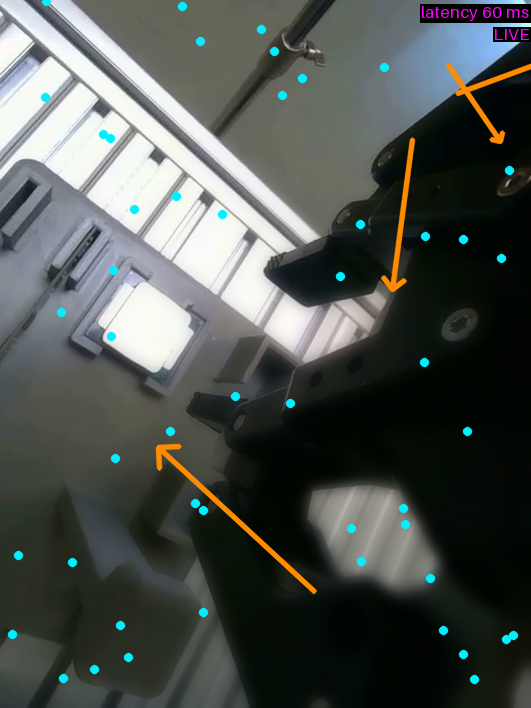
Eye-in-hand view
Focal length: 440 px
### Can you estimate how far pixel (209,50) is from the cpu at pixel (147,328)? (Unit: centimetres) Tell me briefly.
approx 127.2 cm

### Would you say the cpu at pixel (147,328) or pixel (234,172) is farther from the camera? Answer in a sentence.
I think pixel (234,172).

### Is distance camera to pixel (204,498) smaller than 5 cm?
No.

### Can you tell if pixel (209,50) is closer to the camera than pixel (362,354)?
No.

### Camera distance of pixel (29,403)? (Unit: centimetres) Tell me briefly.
About 23.4 cm.

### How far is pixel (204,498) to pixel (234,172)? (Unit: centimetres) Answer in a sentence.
The distance is about 25.4 cm.

